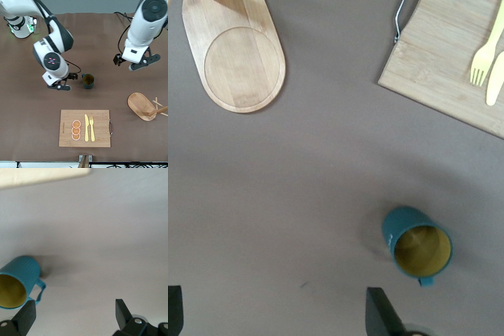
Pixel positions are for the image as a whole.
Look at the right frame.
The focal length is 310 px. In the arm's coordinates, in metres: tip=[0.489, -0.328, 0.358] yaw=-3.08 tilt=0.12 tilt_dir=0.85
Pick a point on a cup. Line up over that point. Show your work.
Cup: pixel (418, 241)
Where the gripper would land: (305, 185)
Gap right in the image ≈ 0.182 m
Gap up in the image ≈ -0.090 m
Image right, in the arm's axes = (cos(yaw), sin(yaw)) = (cos(-3.08), sin(-3.08)) = (-0.998, -0.062)
Image up, in the arm's axes = (-sin(yaw), cos(yaw)) = (0.062, -0.998)
Move = gap right × image right + gap up × image up = 0.182 × (-0.998, -0.062) + (-0.090) × (0.062, -0.998) = (-0.187, 0.079) m
Goal = tip + move = (0.489, -0.328) + (-0.187, 0.079) = (0.302, -0.249) m
Distance to move = √((-0.187)² + 0.079²) = 0.203 m
Lined up to begin with (within 0.02 m)? 0.203 ≥ 0.02, so no
